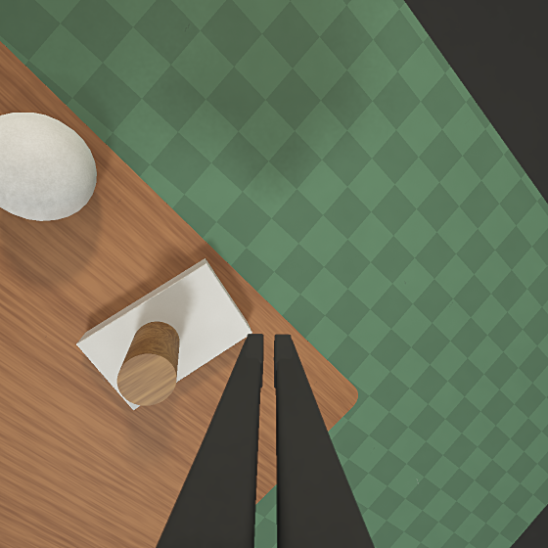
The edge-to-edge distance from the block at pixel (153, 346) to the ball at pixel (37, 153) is 62mm.
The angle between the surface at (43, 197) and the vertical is 52°.
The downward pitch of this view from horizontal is 72°.
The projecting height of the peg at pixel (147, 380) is 47mm.
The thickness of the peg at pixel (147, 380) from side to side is 28mm.
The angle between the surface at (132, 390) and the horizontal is 0°.
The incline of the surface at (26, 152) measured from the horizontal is 16°.
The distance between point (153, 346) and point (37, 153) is 104mm.
